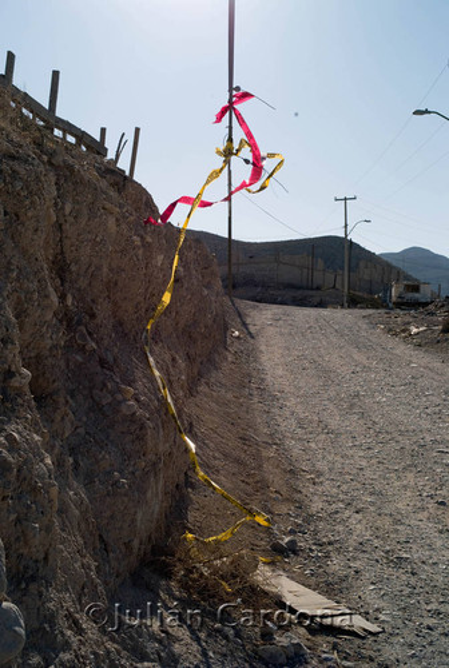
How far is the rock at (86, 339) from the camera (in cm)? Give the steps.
Opposite edges: (78, 327), (93, 350)
Real size: about 23.1 cm
Size in pixels = sqrt((93 - 78)^2 + (350 - 327)^2) = 27 px
Focal length: about 630 px
Distance = focal length * real size / size in pixels = 630 * 23.1 / 27 = 539.0 cm
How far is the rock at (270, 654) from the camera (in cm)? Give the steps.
Opposite edges: (257, 651), (287, 659)
Real size: about 19.9 cm
Size in pixels = sqrt((287 - 257)^2 + (659 - 651)^2) = 31 px
Distance = focal length * real size / size in pixels = 630 * 19.9 / 31 = 404.4 cm
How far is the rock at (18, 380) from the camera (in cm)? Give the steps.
Opposite edges: (7, 379), (31, 379)
Real size: about 13.2 cm
Size in pixels = 31 - 7 = 24 px
Distance = focal length * real size / size in pixels = 630 * 13.2 / 24 = 346.5 cm
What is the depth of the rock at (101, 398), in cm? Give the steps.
Opposite edges: (92, 397), (111, 397)
Real size: about 15.0 cm
Size in pixels = 111 - 92 = 19 px
Distance = focal length * real size / size in pixels = 630 * 15.0 / 19 = 497.4 cm
